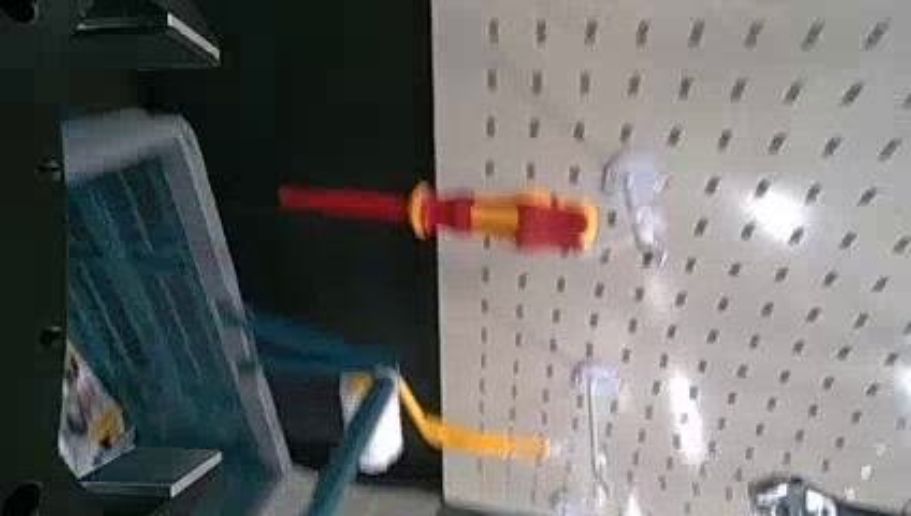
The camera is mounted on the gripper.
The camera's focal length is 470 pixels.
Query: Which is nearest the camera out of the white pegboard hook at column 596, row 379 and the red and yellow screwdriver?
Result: The red and yellow screwdriver.
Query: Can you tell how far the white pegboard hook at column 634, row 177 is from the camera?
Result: 11.9 inches.
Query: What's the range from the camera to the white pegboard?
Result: 13.1 inches.
